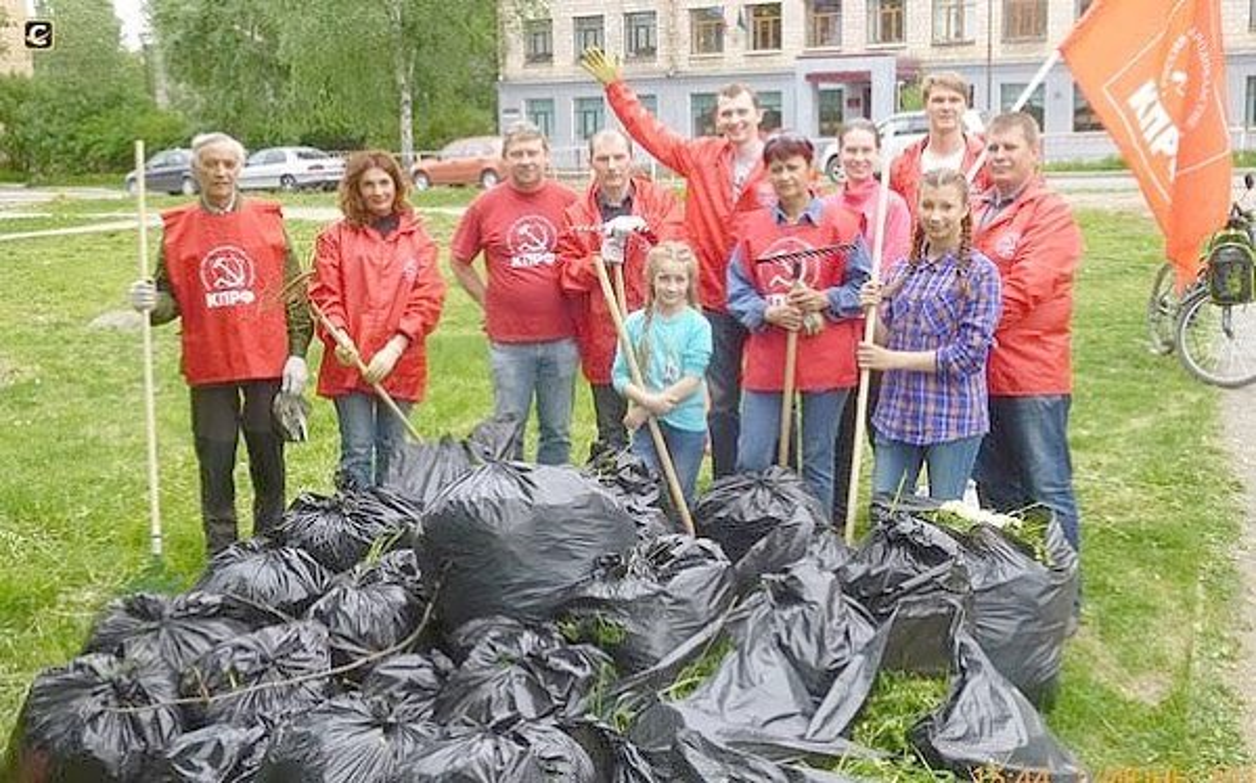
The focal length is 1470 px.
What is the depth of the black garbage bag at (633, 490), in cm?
450.4
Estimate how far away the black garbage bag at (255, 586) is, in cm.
395.3
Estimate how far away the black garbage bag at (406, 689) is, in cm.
339.1
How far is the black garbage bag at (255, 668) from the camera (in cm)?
336.0
